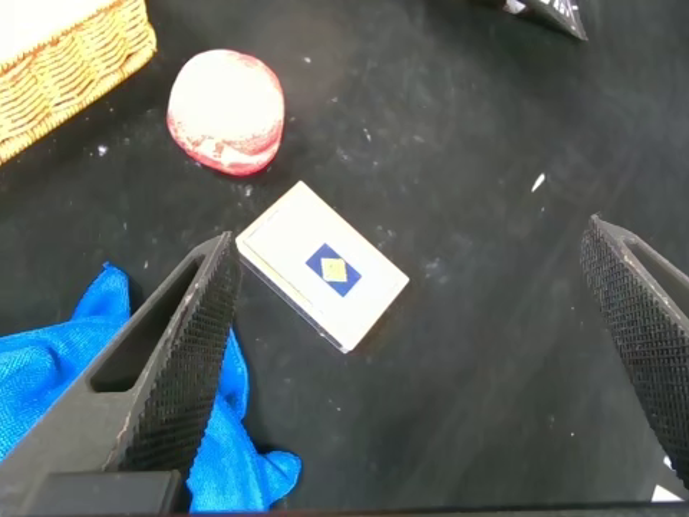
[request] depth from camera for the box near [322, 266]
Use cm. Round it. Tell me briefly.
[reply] Maybe 29 cm.
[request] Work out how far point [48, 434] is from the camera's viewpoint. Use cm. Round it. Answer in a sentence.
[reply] I'd estimate 7 cm.
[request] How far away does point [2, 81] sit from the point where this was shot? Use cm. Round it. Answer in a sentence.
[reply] The depth is 24 cm.
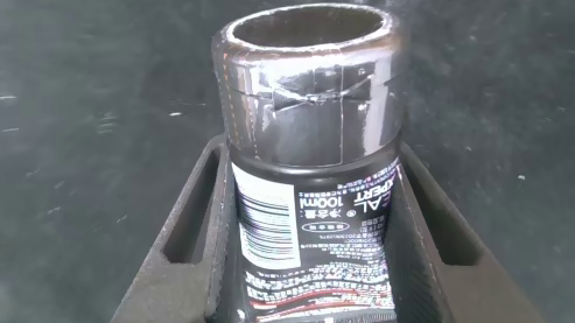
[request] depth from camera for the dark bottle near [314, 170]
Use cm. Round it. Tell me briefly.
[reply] Maybe 9 cm.
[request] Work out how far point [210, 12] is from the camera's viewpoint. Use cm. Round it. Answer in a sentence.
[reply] I'd estimate 13 cm.
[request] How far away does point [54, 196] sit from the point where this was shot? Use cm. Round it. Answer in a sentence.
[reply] The depth is 16 cm.
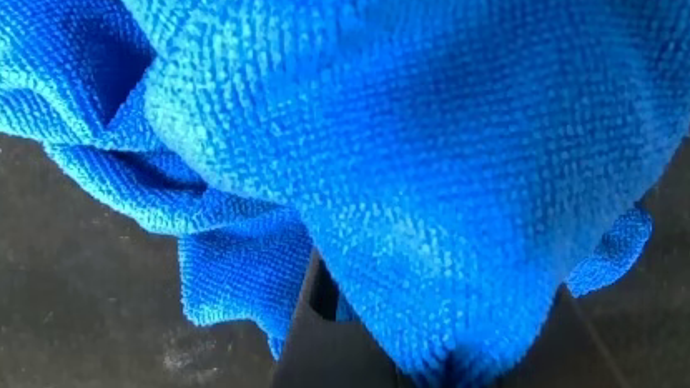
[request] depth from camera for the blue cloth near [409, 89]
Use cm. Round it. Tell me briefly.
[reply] Maybe 6 cm.
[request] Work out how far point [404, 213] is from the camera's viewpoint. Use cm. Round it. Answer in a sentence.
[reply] I'd estimate 6 cm.
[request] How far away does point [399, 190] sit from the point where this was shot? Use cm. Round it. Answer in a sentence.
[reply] The depth is 6 cm.
